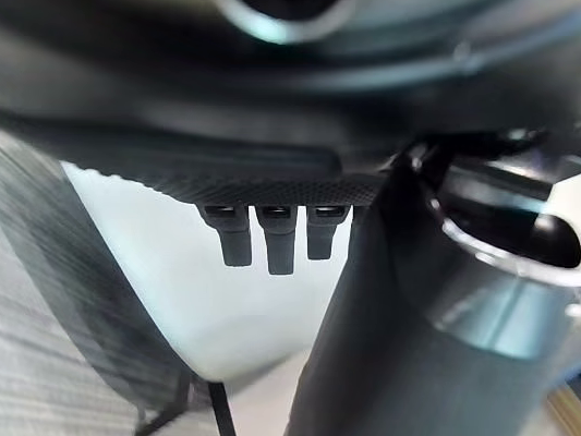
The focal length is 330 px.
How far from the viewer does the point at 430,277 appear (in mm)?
60

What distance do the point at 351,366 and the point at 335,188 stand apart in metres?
0.046

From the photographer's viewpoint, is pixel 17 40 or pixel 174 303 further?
pixel 174 303

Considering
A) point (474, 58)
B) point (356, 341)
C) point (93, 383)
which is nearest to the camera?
point (474, 58)

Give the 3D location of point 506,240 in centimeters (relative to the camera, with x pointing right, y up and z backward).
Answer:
(4.5, -0.5, -6.5)

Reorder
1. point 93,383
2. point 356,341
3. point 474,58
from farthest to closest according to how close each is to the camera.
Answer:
point 93,383 → point 356,341 → point 474,58

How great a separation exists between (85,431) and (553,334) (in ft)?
2.230

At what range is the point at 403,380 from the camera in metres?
0.068

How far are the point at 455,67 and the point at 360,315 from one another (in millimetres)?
52

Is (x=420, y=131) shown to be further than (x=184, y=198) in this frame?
No

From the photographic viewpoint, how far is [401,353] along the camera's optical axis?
66 millimetres

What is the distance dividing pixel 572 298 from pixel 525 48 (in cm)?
4.3

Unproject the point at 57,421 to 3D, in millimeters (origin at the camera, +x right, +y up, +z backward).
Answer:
(-335, -294, -486)

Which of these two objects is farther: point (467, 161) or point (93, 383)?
point (93, 383)

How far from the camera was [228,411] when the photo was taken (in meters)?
0.992

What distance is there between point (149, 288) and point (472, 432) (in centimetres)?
62.4

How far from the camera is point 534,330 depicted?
0.056 m

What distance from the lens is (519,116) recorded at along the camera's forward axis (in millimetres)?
56

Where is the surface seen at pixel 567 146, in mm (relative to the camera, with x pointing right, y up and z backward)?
(54, 14, -62)

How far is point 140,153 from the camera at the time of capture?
67 mm

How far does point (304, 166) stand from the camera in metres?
0.069

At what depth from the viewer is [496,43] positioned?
0.047 metres
